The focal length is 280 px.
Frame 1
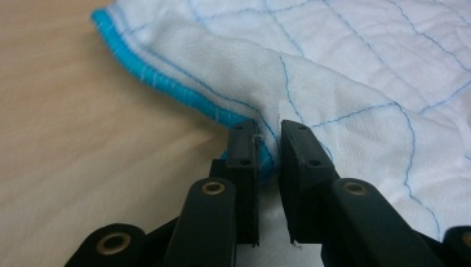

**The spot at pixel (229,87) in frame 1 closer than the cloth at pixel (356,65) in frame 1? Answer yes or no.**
Yes.

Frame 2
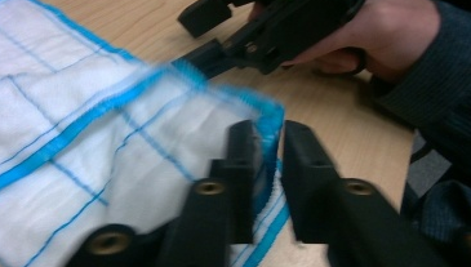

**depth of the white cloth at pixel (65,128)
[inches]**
6.5

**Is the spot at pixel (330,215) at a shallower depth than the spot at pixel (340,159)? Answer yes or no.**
Yes.

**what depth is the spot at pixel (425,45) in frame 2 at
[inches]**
7.1

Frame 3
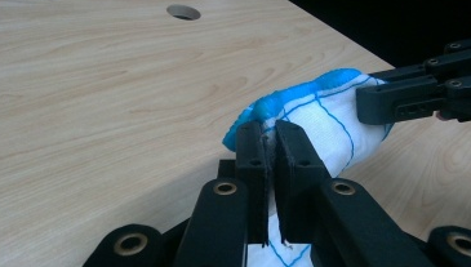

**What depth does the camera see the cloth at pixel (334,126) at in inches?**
5.9

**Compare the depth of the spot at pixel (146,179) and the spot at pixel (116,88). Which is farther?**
spot at pixel (116,88)

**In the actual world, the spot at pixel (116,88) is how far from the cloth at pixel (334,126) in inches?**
8.2

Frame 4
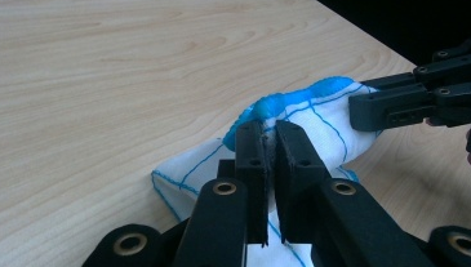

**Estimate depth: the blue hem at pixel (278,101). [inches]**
4.8

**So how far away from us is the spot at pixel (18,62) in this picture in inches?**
8.5

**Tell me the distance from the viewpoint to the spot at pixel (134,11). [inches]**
12.3

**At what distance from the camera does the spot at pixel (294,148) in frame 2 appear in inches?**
3.4

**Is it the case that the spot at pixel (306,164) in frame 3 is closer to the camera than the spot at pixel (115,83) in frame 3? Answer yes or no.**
Yes.

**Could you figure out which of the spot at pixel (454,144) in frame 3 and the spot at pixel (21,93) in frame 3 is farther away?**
spot at pixel (454,144) in frame 3

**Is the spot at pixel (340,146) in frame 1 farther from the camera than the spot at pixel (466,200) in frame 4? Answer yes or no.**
No.

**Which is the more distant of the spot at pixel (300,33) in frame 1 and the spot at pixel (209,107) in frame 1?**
spot at pixel (300,33) in frame 1

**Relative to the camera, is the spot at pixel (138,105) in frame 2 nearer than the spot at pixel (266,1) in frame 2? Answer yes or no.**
Yes.

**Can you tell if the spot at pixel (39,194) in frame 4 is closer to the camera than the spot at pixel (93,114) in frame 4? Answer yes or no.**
Yes.

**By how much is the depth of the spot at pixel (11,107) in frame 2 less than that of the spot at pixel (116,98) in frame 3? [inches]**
3.5

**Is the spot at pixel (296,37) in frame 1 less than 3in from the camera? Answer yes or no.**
No.

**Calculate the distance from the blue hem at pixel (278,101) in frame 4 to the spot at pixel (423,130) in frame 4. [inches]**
10.4

